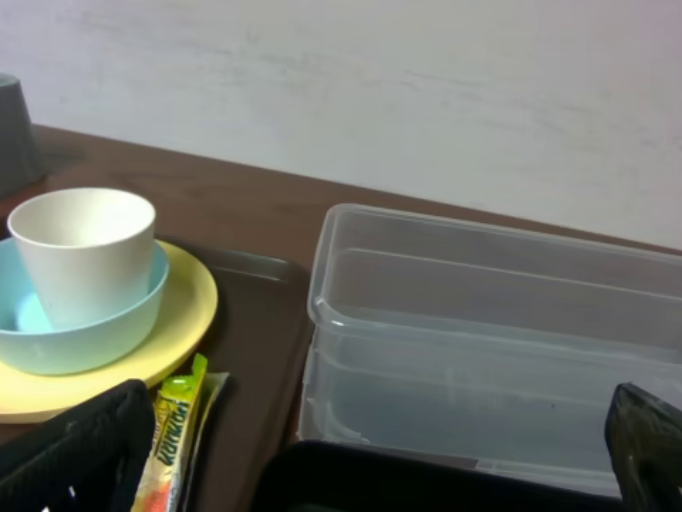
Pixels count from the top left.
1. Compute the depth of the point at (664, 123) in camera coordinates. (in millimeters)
516 mm.
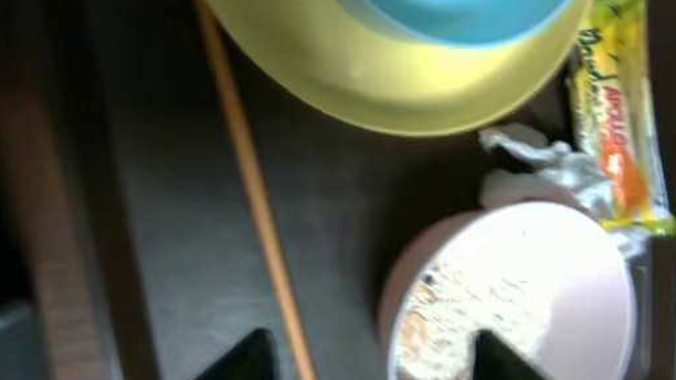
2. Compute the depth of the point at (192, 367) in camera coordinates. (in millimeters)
184 mm.
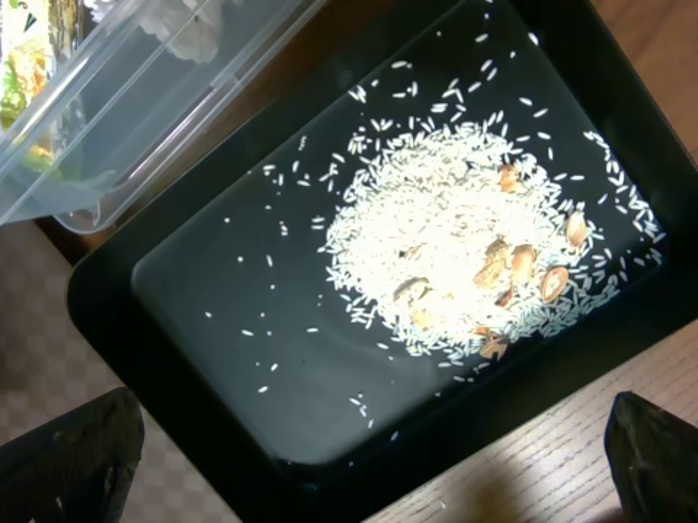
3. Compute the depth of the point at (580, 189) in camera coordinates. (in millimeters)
229 mm.
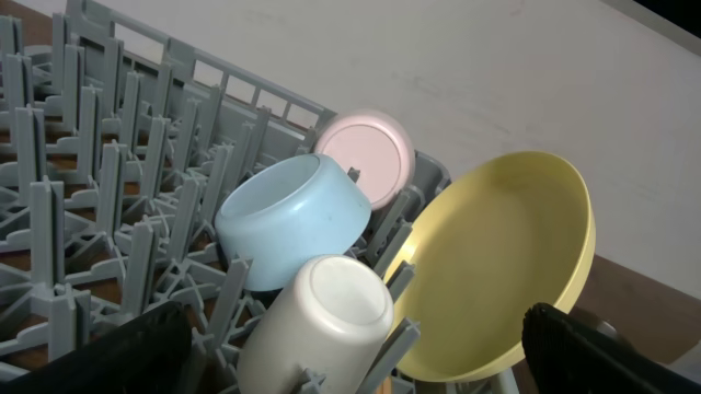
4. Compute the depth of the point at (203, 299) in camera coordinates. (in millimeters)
256 mm.
